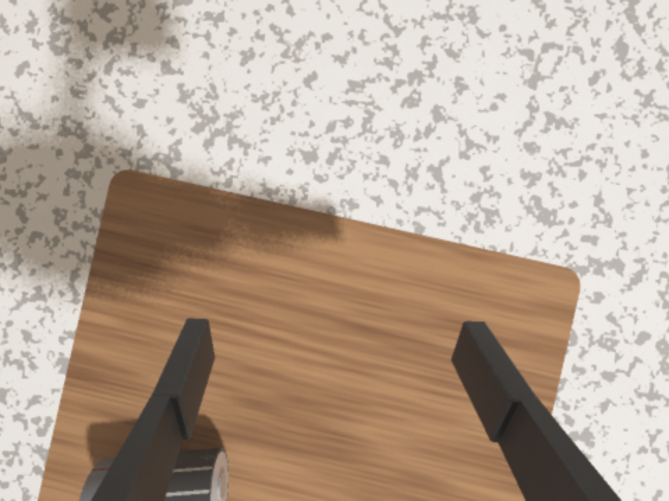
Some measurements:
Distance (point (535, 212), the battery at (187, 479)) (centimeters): 22
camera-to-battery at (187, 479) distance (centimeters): 15
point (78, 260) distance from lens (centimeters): 17
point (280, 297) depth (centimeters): 18
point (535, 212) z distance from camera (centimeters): 19
